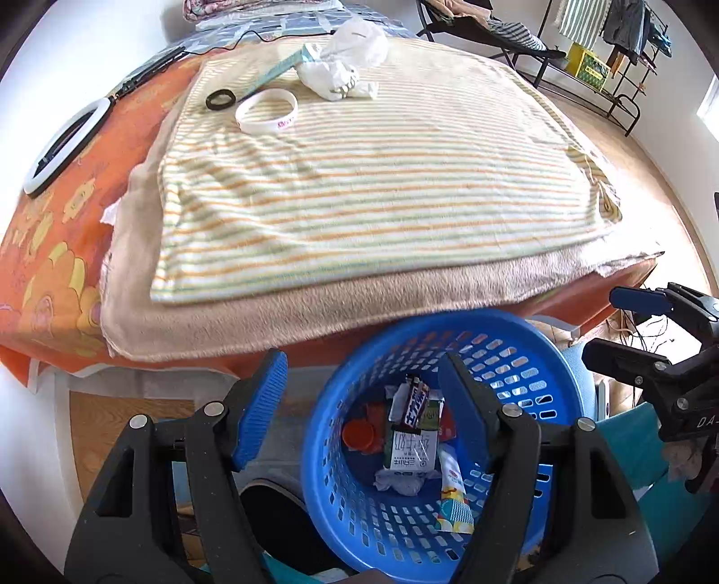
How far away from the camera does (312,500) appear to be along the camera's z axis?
0.477ft

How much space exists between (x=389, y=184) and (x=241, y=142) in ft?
0.430

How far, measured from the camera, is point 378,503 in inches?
11.11

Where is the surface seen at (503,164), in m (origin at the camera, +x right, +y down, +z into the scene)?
(0.136, -0.113, 0.222)

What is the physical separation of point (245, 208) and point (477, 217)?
0.165 m

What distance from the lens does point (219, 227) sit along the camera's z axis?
0.161 m

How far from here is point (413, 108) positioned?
247 mm

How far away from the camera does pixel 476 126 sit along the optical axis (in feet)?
0.812

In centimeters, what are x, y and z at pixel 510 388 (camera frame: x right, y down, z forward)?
(17.4, 12.2, 27.1)

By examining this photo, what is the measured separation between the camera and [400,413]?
0.351 meters

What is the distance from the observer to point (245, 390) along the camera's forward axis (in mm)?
85

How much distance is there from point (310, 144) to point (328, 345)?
0.165 metres

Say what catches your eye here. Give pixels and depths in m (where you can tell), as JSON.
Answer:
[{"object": "crumpled white tissue", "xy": [335, 81], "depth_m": 0.217}, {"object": "white wristband", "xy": [265, 110], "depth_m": 0.224}, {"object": "blue basket", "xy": [443, 431], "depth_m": 0.370}, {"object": "black ring", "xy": [220, 99]}, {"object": "orange cap", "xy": [358, 435], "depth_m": 0.358}]

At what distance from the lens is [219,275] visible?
14.6 cm

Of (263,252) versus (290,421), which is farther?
(290,421)

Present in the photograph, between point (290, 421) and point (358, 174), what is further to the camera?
point (290, 421)

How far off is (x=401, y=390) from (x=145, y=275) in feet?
1.103
